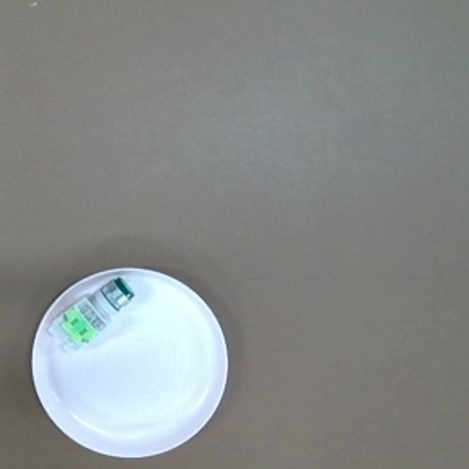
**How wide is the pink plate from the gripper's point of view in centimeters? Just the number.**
18.3

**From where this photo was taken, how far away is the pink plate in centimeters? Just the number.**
61.3

